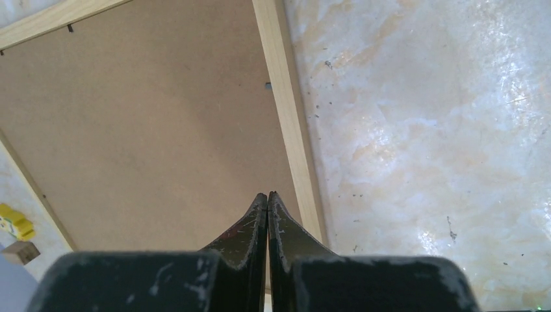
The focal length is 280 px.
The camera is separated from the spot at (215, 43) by 21.6 centimetres.
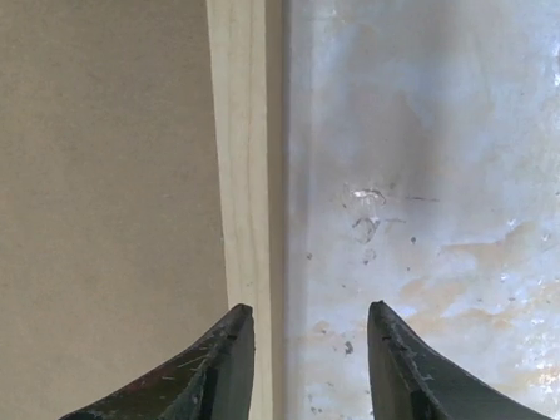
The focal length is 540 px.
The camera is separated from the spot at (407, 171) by 16.0 centimetres.
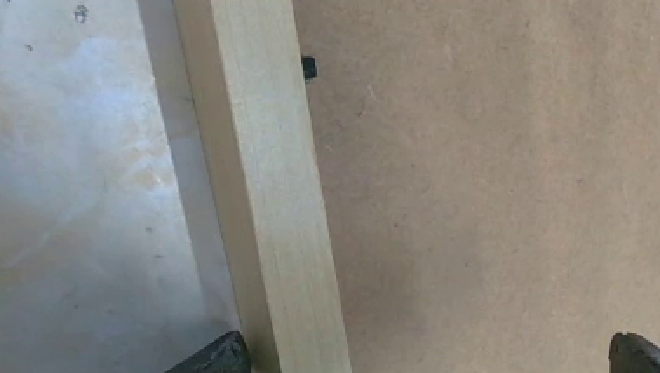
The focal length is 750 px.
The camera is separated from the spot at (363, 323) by 16.3 centimetres.
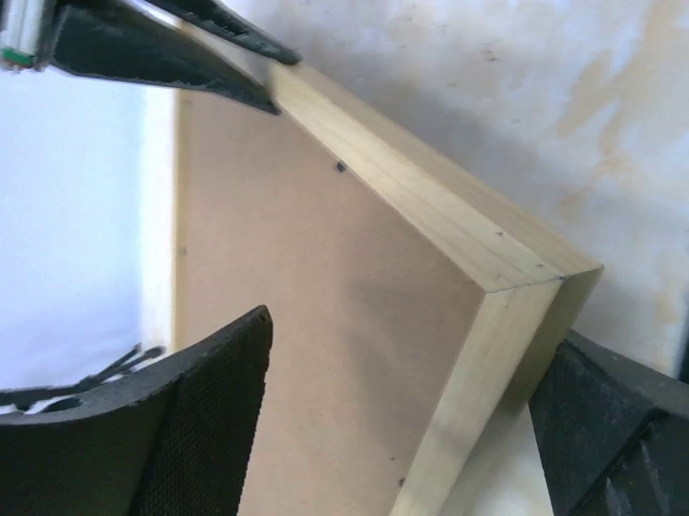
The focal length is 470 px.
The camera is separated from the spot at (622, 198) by 13.6 centimetres.
